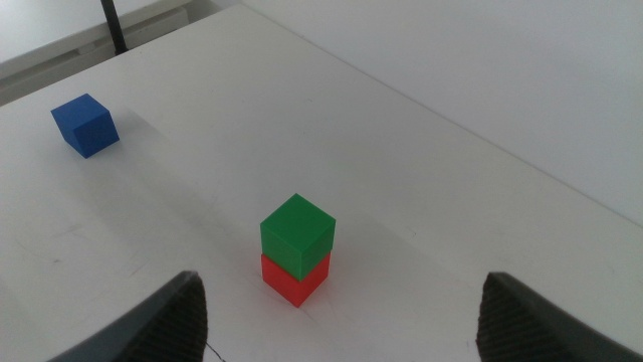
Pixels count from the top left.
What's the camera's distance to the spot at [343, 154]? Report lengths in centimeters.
61.0 cm or so.
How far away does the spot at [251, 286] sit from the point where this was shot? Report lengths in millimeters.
480 mm, roughly.
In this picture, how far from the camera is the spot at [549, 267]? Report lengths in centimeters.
Around 52.6 cm.
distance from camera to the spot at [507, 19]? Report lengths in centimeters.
The camera is 54.9 cm from the spot at [507, 19].
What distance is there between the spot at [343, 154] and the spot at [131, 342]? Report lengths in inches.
It's about 21.2 in.
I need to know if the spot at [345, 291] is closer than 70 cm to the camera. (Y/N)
Y
